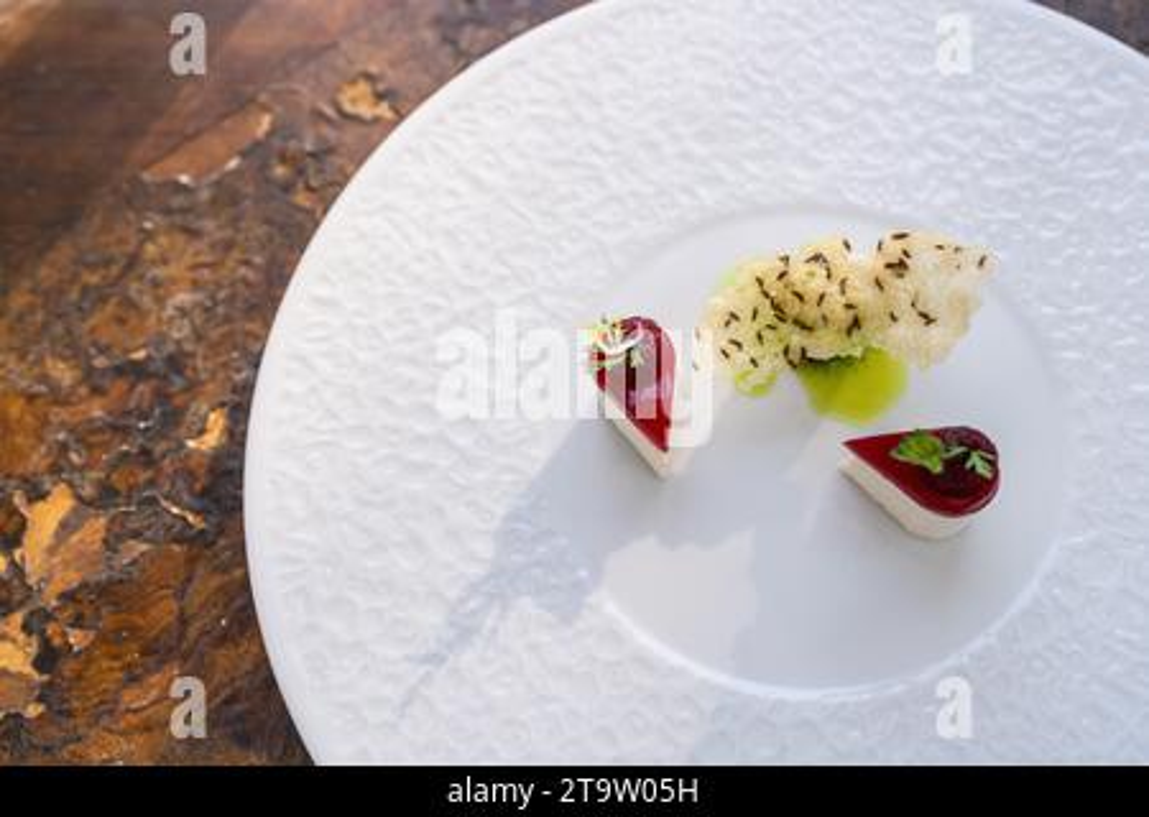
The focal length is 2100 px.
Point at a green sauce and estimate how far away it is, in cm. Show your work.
Location: (854, 386)
Edge pixels: (808, 389), (907, 379)
Apparent size = sqrt((907 - 808)**2 + (389 - 379)**2) = 100 px
True size ~ 2.9 cm
Distance from the camera = focal length * true size / apparent size = 2100 * 2.9 / 100 = 60.9 cm
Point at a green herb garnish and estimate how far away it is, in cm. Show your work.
Location: (940, 453)
Edge pixels: (897, 445), (991, 465)
Apparent size = sqrt((991 - 897)**2 + (465 - 445)**2) = 96 px
True size ~ 2.6 cm
Distance from the camera = focal length * true size / apparent size = 2100 * 2.6 / 96 = 56.9 cm
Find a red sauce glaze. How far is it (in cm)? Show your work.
Location: (925, 478)
Edge pixels: (846, 445), (994, 494)
Apparent size = sqrt((994 - 846)**2 + (494 - 445)**2) = 156 px
True size ~ 4.3 cm
Distance from the camera = focal length * true size / apparent size = 2100 * 4.3 / 156 = 57.9 cm
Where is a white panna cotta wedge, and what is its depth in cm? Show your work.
Location: (644, 389)
Edge pixels: (616, 320), (675, 471)
Apparent size = sqrt((675 - 616)**2 + (471 - 320)**2) = 162 px
True size ~ 4.5 cm
Distance from the camera = focal length * true size / apparent size = 2100 * 4.5 / 162 = 58.3 cm
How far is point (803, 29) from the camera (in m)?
0.656
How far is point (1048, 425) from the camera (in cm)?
61.2
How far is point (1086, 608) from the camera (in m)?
0.593
